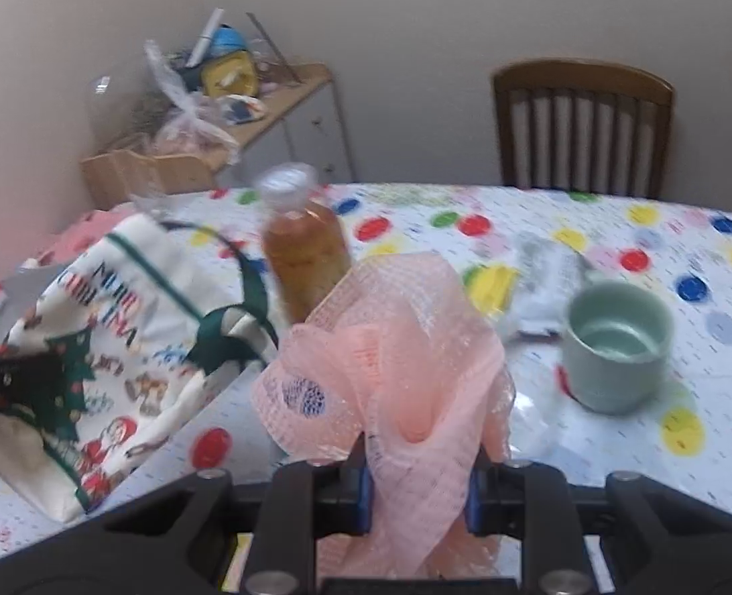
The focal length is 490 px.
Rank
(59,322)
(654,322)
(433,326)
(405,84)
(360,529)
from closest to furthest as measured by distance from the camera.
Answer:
(360,529) → (433,326) → (59,322) → (654,322) → (405,84)

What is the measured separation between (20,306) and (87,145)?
1.740 ft

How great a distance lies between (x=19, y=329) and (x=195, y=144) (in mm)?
761

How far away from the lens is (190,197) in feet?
2.79

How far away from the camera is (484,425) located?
116 millimetres

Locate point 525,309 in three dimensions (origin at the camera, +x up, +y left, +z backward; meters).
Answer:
(-0.010, -0.141, -0.429)

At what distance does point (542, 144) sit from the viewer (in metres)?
1.23

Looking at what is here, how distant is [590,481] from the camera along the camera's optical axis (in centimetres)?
31.8

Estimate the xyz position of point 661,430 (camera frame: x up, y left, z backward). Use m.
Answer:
(-0.103, -0.230, -0.332)

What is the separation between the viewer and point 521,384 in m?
0.40

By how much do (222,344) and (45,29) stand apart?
3.211ft

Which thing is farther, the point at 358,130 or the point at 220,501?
the point at 358,130

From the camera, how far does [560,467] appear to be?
1.094ft

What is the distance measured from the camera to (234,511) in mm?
88

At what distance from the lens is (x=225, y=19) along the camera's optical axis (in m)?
1.25

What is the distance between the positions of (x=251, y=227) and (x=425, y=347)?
616 millimetres

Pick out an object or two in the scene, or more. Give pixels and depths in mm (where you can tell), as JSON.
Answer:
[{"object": "bottle", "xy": [302, 249], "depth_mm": 365}, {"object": "cup", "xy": [617, 346]}, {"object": "pink mesh puff", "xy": [396, 349]}]

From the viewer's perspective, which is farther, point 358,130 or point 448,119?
point 358,130
